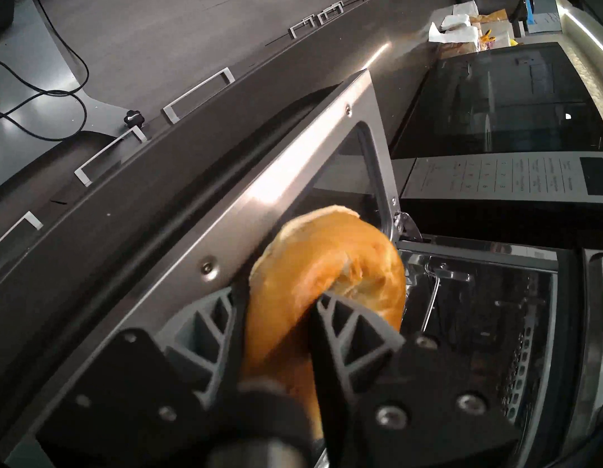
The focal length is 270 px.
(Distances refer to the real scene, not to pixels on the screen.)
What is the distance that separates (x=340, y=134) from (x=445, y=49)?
2.291 feet

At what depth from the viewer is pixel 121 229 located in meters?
0.149

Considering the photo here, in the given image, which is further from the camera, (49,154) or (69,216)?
(49,154)

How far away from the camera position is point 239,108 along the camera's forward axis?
0.207 metres

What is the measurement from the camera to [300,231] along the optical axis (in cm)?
12.0

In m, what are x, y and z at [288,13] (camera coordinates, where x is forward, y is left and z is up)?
(1.369, 0.058, 1.254)

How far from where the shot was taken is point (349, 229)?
121mm

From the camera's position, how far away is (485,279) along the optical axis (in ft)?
0.876

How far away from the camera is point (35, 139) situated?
22.65 inches

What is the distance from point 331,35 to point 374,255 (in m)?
0.301

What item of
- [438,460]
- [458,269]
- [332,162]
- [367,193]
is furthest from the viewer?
[458,269]

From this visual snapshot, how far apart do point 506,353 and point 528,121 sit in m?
0.288

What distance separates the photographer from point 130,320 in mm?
92

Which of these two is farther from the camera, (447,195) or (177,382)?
(447,195)

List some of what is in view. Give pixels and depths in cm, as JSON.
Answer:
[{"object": "bagel", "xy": [326, 274], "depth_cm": 10.8}]

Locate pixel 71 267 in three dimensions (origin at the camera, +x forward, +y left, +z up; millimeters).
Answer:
(130, 126, -20)

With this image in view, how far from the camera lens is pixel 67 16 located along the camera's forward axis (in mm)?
606

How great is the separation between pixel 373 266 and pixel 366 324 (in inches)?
1.44
